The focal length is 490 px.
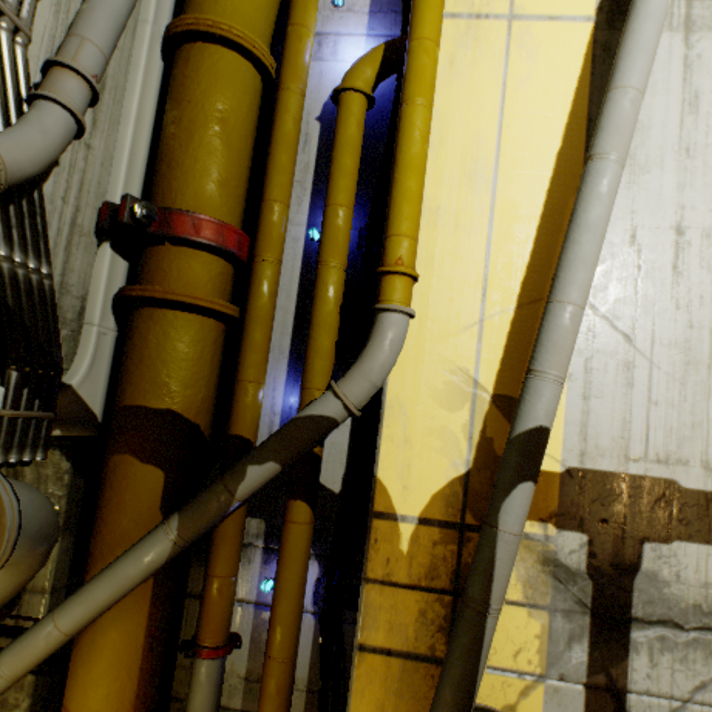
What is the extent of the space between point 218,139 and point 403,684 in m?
4.33

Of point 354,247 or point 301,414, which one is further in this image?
point 354,247

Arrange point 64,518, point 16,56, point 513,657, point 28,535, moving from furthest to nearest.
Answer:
point 64,518 → point 513,657 → point 16,56 → point 28,535

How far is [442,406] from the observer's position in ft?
12.1

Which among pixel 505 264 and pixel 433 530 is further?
pixel 505 264

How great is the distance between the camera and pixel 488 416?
11.9 ft

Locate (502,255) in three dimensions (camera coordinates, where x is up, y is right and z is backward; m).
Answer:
(0.76, 1.13, -3.80)

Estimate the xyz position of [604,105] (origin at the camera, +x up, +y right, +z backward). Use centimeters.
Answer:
(168, 168, -337)

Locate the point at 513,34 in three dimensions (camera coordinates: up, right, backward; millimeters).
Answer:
(2583, 1276, -4062)

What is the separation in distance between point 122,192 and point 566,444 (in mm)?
3897

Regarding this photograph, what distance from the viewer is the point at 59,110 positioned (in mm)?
2923

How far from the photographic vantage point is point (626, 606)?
3324mm

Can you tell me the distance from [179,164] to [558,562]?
13.4ft

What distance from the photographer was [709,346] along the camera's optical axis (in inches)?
139

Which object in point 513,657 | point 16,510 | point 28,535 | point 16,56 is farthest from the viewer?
point 513,657

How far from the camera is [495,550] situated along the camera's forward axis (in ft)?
9.90

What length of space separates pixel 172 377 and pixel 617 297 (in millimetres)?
3367

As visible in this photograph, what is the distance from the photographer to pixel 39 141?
2.78 meters

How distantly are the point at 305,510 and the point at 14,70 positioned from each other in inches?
129

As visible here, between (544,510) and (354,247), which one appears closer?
(544,510)

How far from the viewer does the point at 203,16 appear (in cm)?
398

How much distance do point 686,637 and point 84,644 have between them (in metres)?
4.18

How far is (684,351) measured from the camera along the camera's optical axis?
11.6ft
